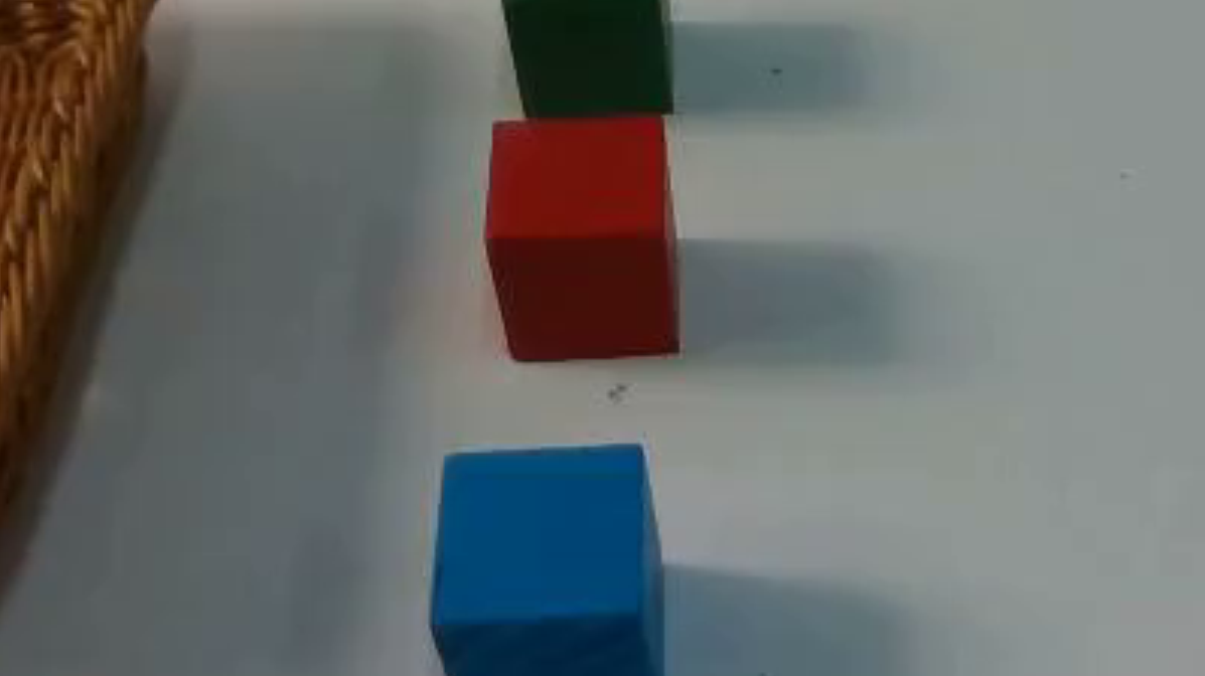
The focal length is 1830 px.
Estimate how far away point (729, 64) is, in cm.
62.1
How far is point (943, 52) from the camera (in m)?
0.621
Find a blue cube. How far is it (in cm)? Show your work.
Pixel: (548, 583)
Edges: (434, 596), (657, 583)
Apparent size = sqrt((657 - 434)^2 + (596 - 583)^2) = 223 px
Actual size: about 5.0 cm
Depth = focal length * actual size / apparent size = 1830 * 5.0 / 223 = 41.0 cm
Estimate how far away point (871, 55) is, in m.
0.621
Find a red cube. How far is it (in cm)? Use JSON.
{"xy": [584, 236], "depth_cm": 49.3}
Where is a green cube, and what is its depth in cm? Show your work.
Pixel: (584, 4)
Edges: (505, 13), (665, 5)
Apparent size = sqrt((665 - 505)^2 + (13 - 5)^2) = 160 px
Actual size: about 4.9 cm
Depth = focal length * actual size / apparent size = 1830 * 4.9 / 160 = 56.0 cm
